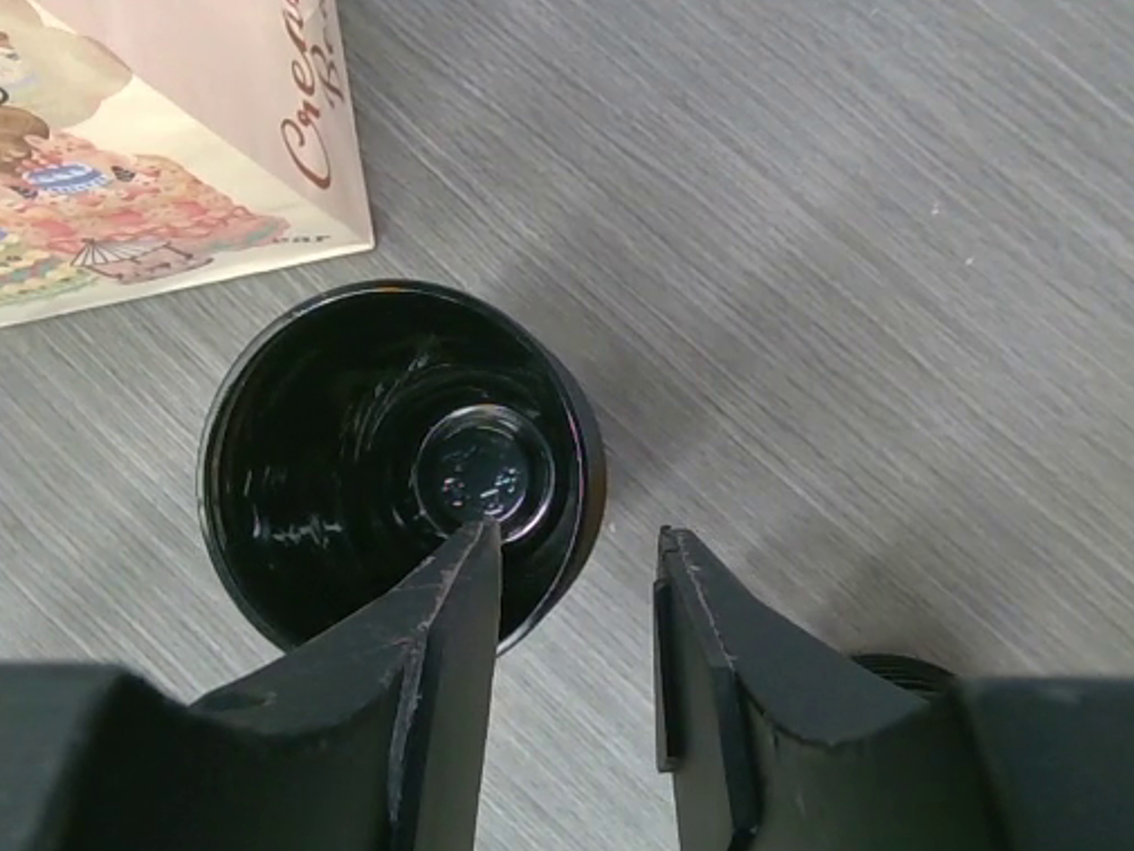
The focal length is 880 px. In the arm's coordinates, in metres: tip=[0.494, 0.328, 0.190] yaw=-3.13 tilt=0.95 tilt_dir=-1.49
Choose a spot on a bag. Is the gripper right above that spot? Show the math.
Bag: pixel (111, 117)
Going straight down, the gripper lands at: (630, 525)
Offset right in the image ~ -0.115 m
Offset up in the image ~ 0.096 m
Image right, in the arm's axes = (cos(yaw), sin(yaw)) = (cos(-3.13), sin(-3.13)) = (-1.000, -0.012)
Image up, in the arm's axes = (-sin(yaw), cos(yaw)) = (0.012, -1.000)
Move = offset right * image right + offset up * image up = -0.115 * (-1.000, -0.012) + 0.096 * (0.012, -1.000) = (0.116, -0.095) m
Goal = tip + move = (0.494, 0.328) + (0.116, -0.095) = (0.610, 0.233) m
Length of the move = sqrt(0.116**2 + (-0.095)**2) = 0.150 m
Lined up (within 0.02 m)? 0.150 >= 0.02, so no
